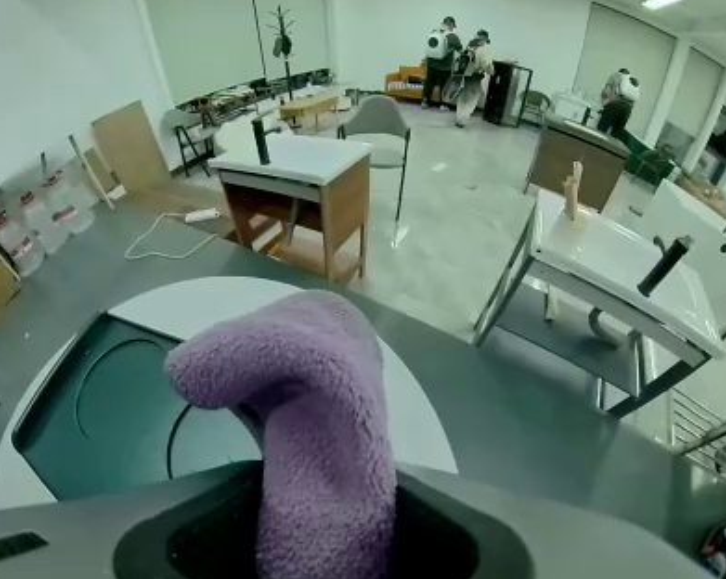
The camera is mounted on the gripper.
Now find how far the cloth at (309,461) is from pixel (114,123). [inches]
From pixel (114,123) to the cloth at (309,461) it is 139.6 inches.
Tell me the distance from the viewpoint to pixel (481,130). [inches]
Pixel (481,130) has a depth from the camera of 156.8 inches.
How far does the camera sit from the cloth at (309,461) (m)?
The cloth at (309,461) lies at roughly 0.074 metres from the camera.
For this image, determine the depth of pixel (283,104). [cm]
In camera coordinates, pixel (283,104) has a depth of 354.5 centimetres.
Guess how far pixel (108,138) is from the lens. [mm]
Pixel (108,138) is at a depth of 1984 millimetres.
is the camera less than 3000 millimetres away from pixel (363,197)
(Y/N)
Y
